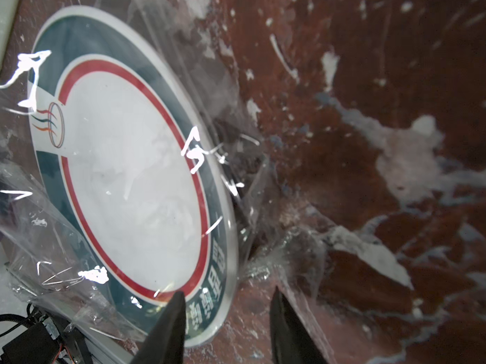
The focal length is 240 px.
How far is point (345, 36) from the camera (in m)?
0.068
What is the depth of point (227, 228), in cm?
10.6
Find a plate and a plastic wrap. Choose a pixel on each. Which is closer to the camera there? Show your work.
Plate: at (114, 121), depth ≈ 13.1 cm
Plastic wrap: at (107, 247), depth ≈ 18.2 cm
Depths: 13.1 < 18.2
Answer: plate
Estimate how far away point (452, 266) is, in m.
0.069
